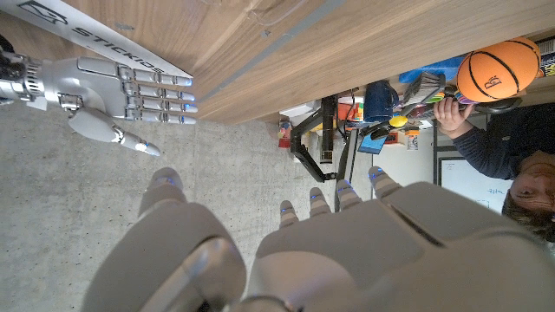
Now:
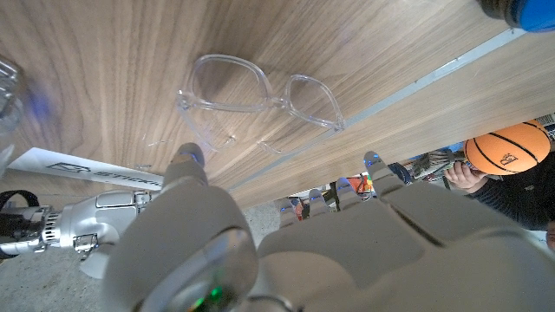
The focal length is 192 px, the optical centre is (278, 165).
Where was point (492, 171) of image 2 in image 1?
[475, 97]
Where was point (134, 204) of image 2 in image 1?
[118, 76]
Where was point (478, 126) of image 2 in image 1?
[475, 32]
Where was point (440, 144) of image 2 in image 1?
[435, 55]
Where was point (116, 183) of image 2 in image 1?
[98, 52]
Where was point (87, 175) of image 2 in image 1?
[65, 31]
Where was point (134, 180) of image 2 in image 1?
[118, 51]
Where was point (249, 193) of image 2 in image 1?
[239, 99]
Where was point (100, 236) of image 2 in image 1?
[85, 99]
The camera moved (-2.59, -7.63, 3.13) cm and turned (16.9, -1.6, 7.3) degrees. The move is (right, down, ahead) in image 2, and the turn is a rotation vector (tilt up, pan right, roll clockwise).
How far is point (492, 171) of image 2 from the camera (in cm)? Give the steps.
In image 1: (475, 97)
Lens distortion: small, but non-square pixels can throw off triangulation
Estimated depth ≈ 39.9 cm
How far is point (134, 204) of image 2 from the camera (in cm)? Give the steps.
In image 1: (118, 76)
Lens distortion: small, but non-square pixels can throw off triangulation
Estimated depth ≈ 37.7 cm
